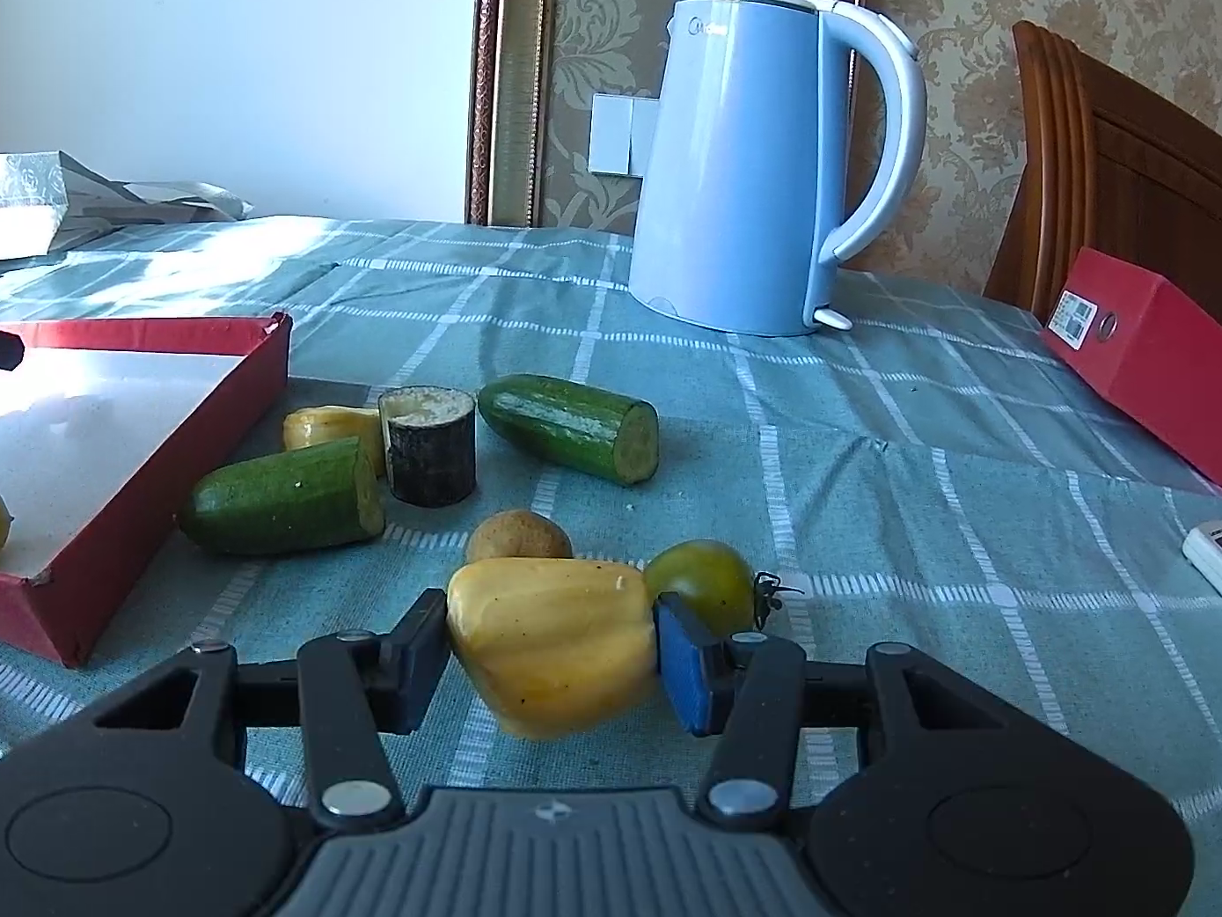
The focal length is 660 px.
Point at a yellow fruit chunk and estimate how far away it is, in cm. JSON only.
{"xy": [557, 643], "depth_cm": 12.0}
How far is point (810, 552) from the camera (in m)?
0.23
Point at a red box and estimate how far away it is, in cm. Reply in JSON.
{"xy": [162, 469], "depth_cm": 19.6}
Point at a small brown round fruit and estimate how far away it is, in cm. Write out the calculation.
Location: (516, 539)
Edge pixels: (468, 538), (566, 532)
Size in pixels = √((566 - 468)² + (538 - 532)²) = 98 px
True size ≈ 2.9 cm
Depth = focal length · true size / size in pixels = 660 · 2.9 / 98 = 19.5 cm
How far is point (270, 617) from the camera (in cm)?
18.4
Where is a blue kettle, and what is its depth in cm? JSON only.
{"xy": [742, 168], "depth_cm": 38.0}
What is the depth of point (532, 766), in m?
0.15
